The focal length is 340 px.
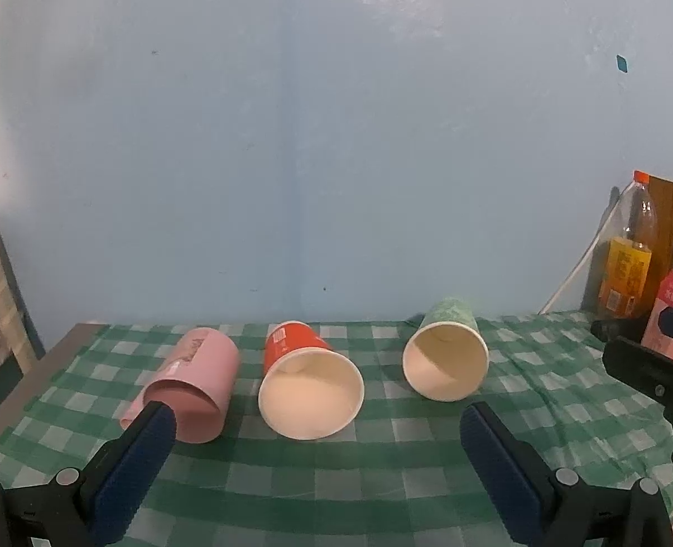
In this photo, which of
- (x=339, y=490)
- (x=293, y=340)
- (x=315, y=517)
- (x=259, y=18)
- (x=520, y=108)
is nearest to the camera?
(x=315, y=517)

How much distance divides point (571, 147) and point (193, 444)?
61.8 cm

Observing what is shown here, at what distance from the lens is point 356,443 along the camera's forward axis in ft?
0.88

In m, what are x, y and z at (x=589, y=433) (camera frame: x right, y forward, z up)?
(0.261, 0.250, -0.153)

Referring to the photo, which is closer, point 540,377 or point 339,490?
point 339,490

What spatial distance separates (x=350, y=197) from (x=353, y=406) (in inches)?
10.03

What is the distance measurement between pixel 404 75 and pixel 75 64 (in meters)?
0.45

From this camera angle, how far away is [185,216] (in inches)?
16.22

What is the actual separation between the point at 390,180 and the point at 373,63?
0.498ft

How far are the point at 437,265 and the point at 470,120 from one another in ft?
0.67

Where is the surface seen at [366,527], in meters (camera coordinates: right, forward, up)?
(0.024, 0.190, -0.175)

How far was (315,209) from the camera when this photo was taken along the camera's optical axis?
425mm

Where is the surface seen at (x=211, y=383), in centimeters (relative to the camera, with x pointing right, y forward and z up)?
(-10.0, 25.2, -8.7)

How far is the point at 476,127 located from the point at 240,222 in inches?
13.15

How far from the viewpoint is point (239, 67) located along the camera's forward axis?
1.155 ft

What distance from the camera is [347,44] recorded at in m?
0.35

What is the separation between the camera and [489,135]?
403 millimetres

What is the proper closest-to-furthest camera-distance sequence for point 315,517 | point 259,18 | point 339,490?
point 315,517, point 339,490, point 259,18

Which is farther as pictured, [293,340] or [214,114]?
[214,114]

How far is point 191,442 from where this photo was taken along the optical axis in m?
0.26

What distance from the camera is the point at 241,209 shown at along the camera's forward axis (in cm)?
41.7

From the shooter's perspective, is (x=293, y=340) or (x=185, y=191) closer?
(x=293, y=340)

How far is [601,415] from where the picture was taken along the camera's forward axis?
0.27 metres
